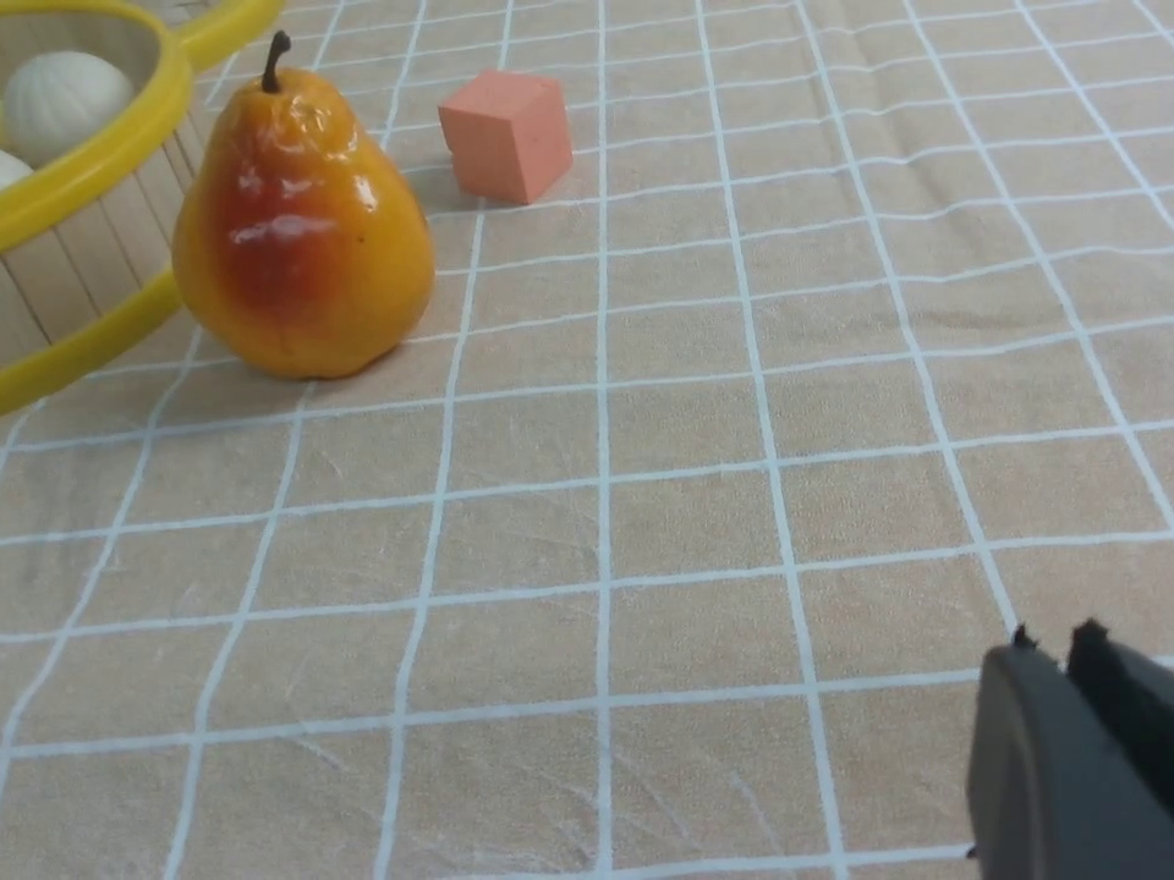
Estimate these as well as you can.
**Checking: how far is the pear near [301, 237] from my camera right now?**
approximately 32.6 cm

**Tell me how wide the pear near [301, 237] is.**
approximately 8.2 cm

